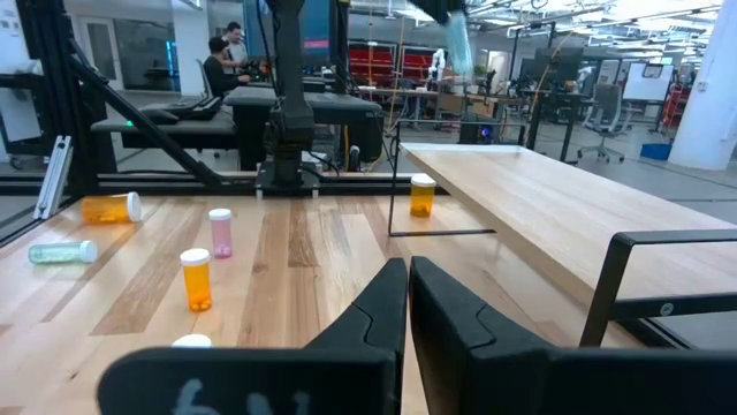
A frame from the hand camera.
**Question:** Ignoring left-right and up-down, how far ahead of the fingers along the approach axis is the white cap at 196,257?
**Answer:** approx. 230 millimeters

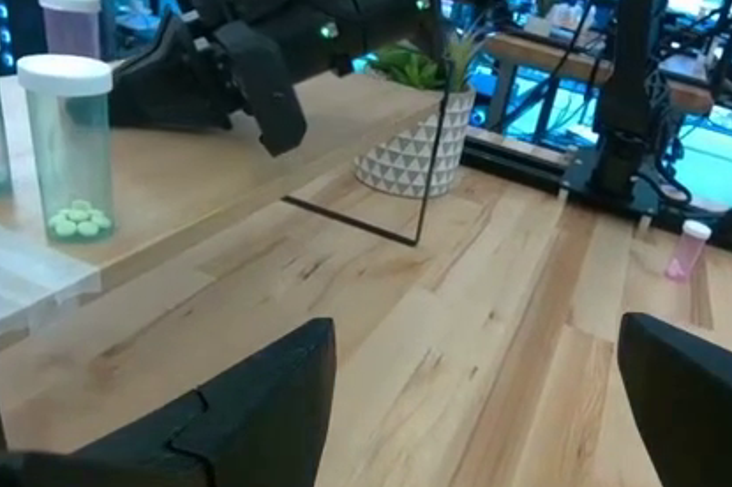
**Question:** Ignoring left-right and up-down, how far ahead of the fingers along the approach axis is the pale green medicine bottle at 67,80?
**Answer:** approx. 92 millimeters

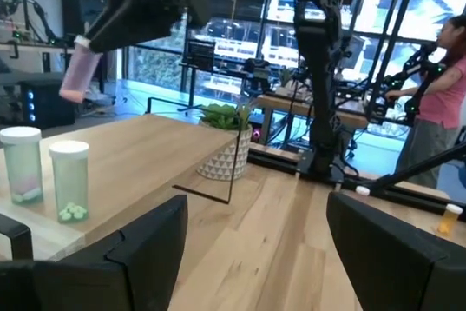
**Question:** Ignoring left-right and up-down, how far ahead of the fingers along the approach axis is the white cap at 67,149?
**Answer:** approx. 99 millimeters

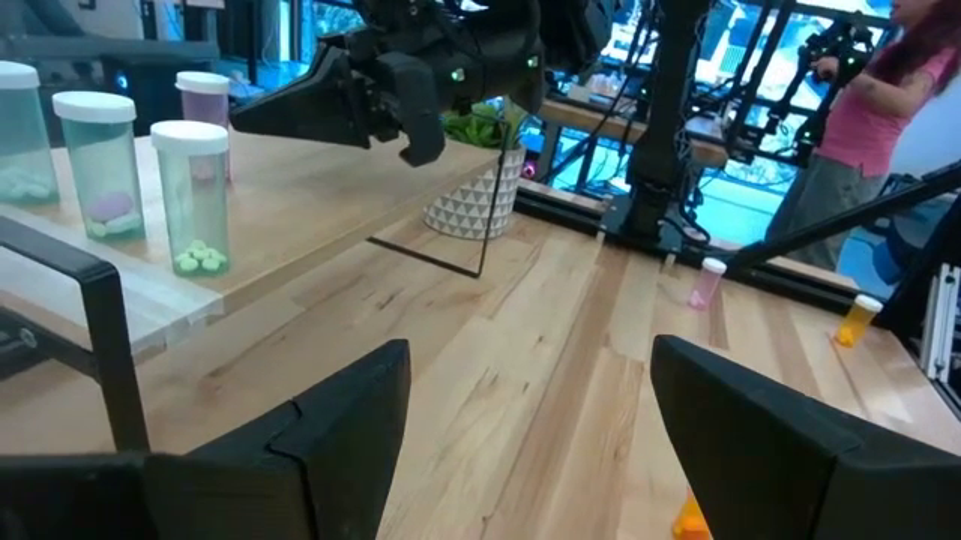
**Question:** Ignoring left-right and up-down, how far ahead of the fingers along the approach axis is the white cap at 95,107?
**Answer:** approx. 112 millimeters

